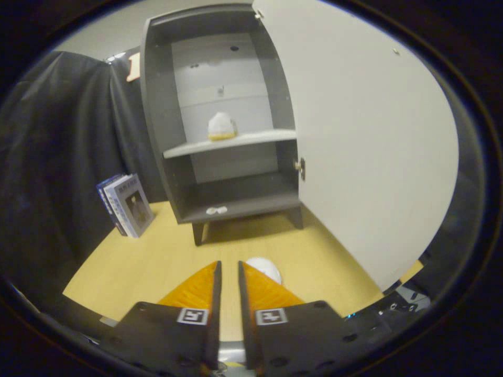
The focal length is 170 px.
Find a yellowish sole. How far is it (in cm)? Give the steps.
Pixel: (221, 127)
Edge pixels: (207, 127), (236, 124)
Size in pixels = √((236 − 207)² + (127 − 124)²) = 29 px
Real size ≈ 6.8 cm
Depth = focal length × real size / size in pixels = 170 × 6.8 / 29 = 39.9 cm
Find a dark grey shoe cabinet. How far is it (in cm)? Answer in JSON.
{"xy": [161, 104], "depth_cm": 38.7}
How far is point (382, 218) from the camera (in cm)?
17.4
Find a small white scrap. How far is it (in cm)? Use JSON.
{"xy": [214, 210], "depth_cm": 48.6}
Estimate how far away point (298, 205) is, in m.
0.461
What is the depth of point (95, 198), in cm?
64.7
